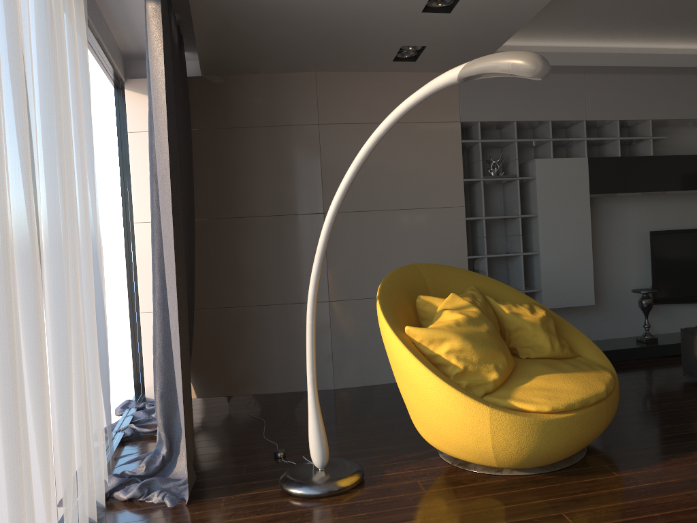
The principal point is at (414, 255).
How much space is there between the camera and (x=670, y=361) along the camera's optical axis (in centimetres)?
506

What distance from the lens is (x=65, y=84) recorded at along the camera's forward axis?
241 centimetres

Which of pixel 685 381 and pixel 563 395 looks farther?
pixel 685 381

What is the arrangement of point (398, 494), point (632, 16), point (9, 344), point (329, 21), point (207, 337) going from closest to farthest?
point (9, 344), point (398, 494), point (329, 21), point (632, 16), point (207, 337)

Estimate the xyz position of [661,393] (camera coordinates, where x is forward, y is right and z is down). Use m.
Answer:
(4.10, 1.69, 0.95)

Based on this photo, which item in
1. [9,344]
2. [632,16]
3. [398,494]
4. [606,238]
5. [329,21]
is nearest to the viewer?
[9,344]

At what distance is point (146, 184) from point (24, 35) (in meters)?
2.69

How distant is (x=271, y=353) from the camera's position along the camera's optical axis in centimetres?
470

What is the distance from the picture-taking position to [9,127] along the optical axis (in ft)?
5.94

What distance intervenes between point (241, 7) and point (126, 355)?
2448 millimetres

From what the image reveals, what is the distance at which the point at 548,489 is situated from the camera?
105 inches

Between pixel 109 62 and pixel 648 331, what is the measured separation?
4837mm

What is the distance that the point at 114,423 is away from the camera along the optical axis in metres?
3.56

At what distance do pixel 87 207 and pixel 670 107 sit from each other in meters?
4.74

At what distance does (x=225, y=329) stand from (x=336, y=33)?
7.83ft

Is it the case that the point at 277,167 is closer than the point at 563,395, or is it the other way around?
the point at 563,395

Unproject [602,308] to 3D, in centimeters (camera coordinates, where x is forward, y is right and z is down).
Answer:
(565, 178, 50)

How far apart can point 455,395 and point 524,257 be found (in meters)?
3.06

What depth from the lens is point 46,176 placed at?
7.13 feet

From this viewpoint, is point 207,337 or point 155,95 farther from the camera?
point 207,337

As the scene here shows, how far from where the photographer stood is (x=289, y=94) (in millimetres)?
4669

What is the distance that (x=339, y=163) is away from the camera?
4724 mm

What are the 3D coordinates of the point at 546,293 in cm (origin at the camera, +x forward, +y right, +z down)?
(511, 113, 32)
